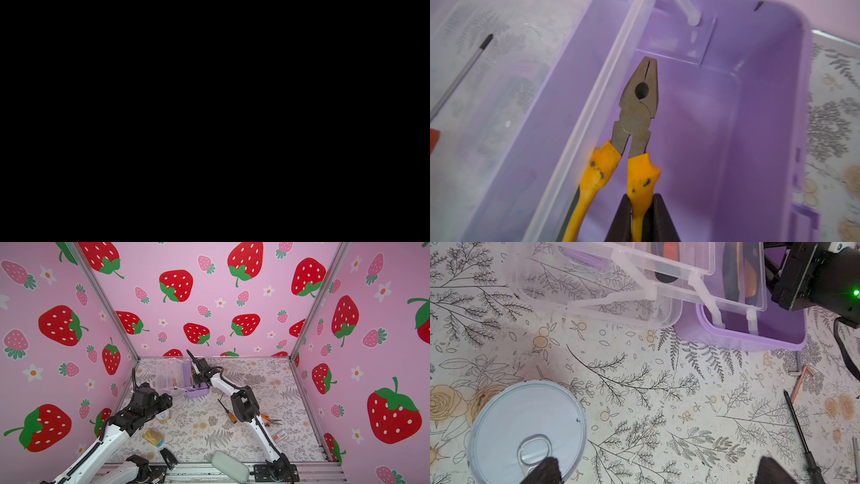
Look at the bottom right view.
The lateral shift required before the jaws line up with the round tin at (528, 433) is 4 in left.
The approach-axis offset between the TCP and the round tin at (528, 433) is 3 in.
